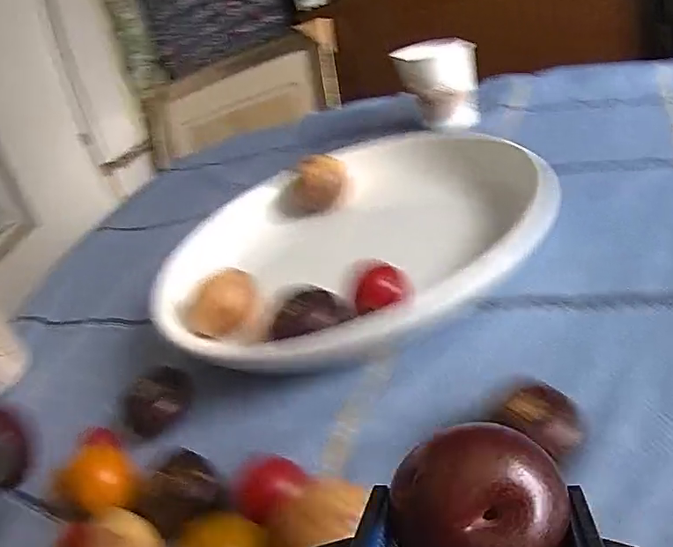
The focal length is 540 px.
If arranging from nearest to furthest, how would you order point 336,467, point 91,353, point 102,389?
point 336,467
point 102,389
point 91,353

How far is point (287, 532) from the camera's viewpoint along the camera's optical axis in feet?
0.527

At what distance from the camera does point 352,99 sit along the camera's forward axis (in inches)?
57.12

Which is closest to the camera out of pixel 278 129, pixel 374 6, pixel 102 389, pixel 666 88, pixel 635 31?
pixel 102 389

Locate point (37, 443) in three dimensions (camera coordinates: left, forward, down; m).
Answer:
(0.221, 0.334, 0.106)

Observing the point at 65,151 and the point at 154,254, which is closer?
the point at 154,254

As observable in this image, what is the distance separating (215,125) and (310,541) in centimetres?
157.4

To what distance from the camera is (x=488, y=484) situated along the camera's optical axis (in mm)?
93

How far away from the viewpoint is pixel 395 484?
10.6cm

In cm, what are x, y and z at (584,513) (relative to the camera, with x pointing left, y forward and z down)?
(-4.7, 8.9, 4.6)

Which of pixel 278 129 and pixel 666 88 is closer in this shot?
pixel 666 88

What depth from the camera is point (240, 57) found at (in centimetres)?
154.7

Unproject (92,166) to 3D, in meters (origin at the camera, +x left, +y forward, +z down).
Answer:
(0.780, 1.567, -0.351)

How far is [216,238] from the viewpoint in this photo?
41.1cm

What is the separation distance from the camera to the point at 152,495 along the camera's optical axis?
8.48 inches

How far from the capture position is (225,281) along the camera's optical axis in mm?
314

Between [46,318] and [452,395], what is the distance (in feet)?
1.525

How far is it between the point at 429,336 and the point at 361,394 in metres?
0.046

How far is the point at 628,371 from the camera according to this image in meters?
0.199

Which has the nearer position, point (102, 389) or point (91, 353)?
point (102, 389)

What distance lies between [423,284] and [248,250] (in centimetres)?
16.3

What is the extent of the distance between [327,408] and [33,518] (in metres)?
0.201

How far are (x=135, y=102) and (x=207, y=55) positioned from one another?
0.920ft
